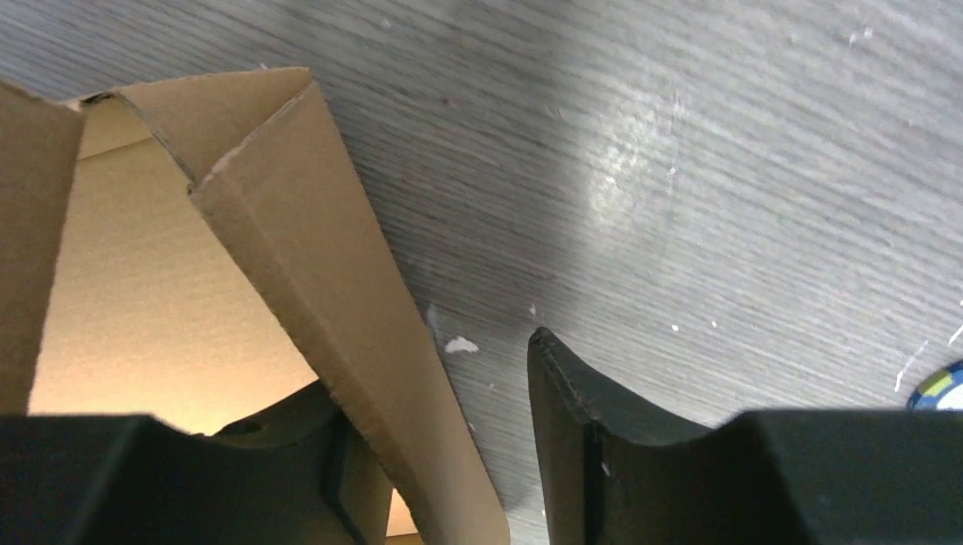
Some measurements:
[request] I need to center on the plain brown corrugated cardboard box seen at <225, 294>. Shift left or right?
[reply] Left.
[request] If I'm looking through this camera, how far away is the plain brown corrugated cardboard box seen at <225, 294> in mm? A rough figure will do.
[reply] 152 mm.
